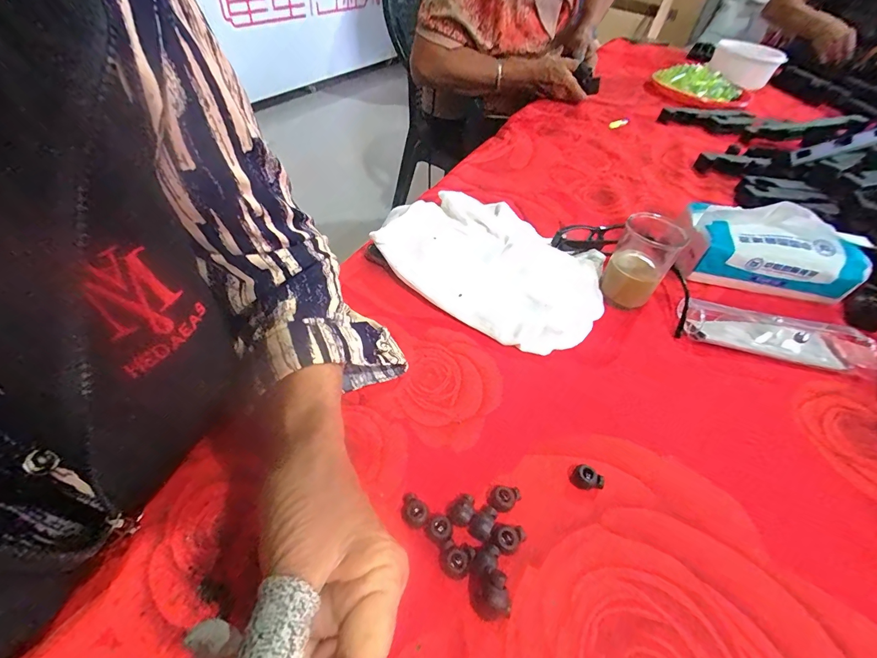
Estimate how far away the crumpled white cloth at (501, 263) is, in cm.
40.0
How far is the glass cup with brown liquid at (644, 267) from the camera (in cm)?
37.3
